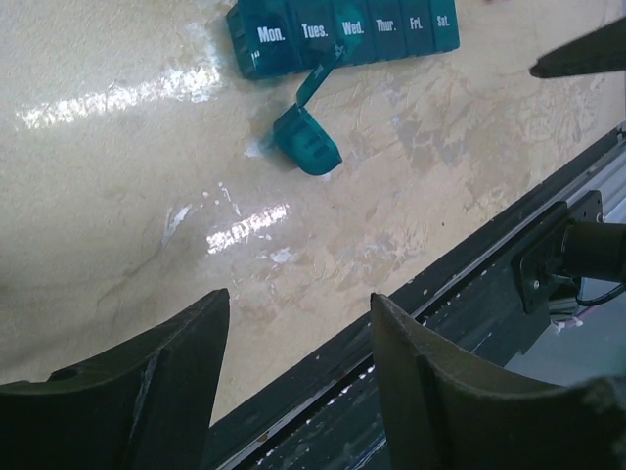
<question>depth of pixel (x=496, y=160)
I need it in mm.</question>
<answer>Roughly 363 millimetres.</answer>
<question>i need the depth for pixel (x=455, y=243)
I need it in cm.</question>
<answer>Roughly 34.0 centimetres.</answer>
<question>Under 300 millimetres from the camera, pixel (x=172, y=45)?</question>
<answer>Yes.</answer>
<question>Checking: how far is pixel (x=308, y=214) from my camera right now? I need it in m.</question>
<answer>Roughly 0.248 metres.</answer>
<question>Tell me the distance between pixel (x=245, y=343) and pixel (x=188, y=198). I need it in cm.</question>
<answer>Roughly 9.3 centimetres.</answer>
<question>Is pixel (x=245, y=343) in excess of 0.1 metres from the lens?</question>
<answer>Yes.</answer>
